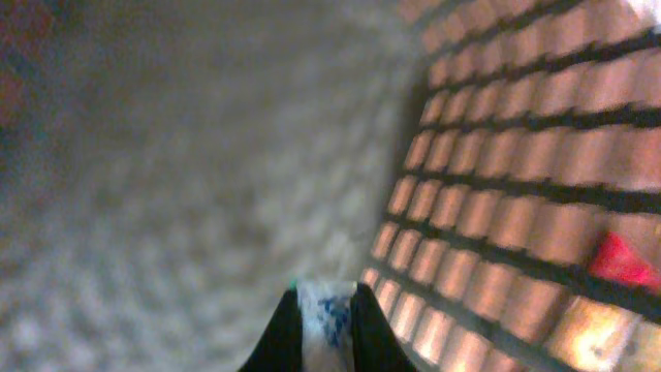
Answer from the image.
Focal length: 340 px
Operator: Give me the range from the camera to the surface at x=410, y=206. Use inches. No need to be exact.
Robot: 9 inches
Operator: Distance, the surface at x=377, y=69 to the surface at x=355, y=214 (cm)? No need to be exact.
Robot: 11 centimeters
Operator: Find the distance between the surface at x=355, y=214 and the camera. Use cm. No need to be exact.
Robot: 26 centimeters
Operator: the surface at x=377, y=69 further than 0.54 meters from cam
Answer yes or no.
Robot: No
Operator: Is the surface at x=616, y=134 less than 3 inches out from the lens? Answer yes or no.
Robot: No
